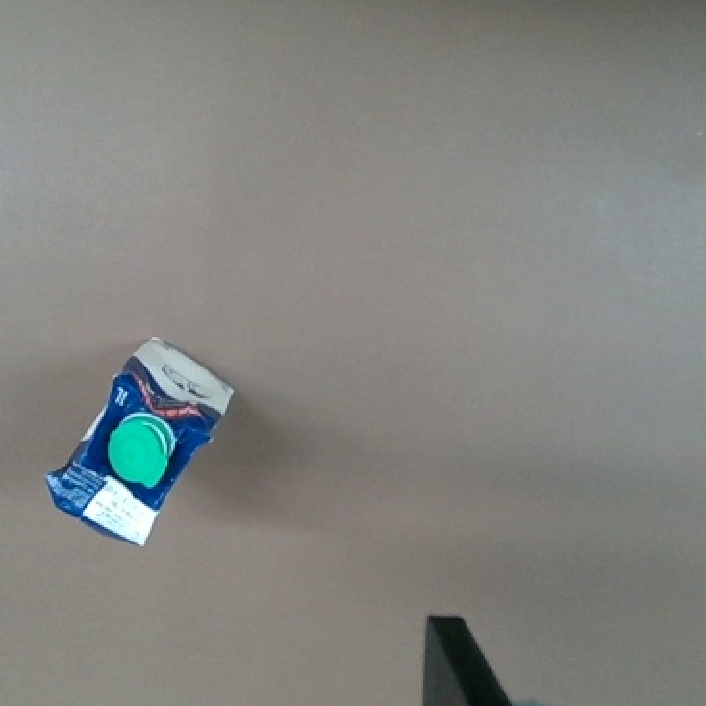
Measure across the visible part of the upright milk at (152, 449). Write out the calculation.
True size ≈ 5.3 cm
Edge pixels: (99, 416), (183, 469)
Apparent size = √((183 - 99)² + (469 - 416)²) = 99 px
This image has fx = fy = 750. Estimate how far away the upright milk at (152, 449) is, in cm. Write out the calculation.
Distance = focal length × true size / apparent size = 750 × 5.3 / 99 = 40.2 cm
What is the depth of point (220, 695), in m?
0.600
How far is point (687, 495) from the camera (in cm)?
57.4
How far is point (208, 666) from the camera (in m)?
0.597
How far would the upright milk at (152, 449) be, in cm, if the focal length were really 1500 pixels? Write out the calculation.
Distance = focal length × true size / apparent size = 1500 × 5.3 / 99 = 80.3 cm
